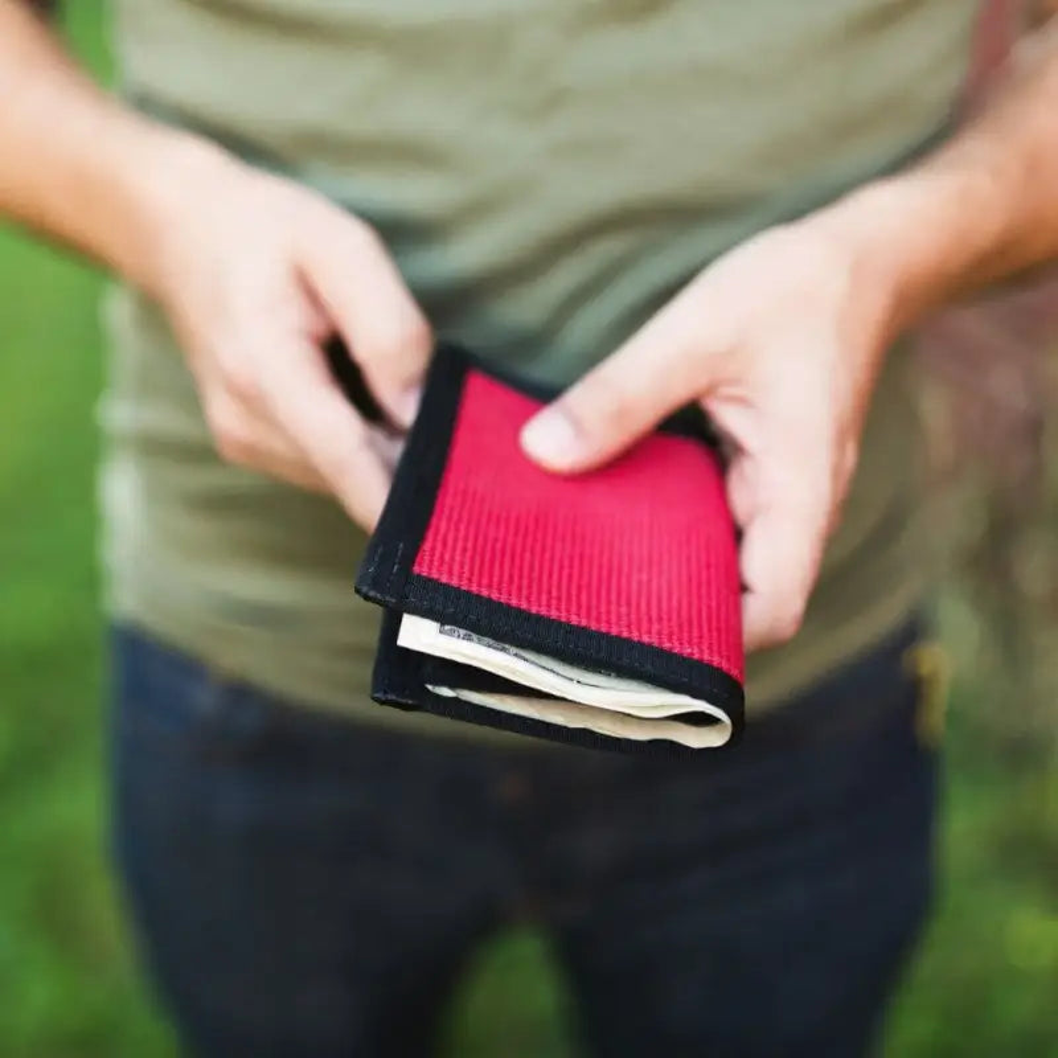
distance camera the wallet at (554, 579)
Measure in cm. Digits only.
45.7
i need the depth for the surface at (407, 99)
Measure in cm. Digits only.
52.7
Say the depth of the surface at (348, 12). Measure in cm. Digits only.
51.5
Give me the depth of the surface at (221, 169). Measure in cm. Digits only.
52.2
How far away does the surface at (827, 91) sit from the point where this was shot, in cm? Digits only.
53.5
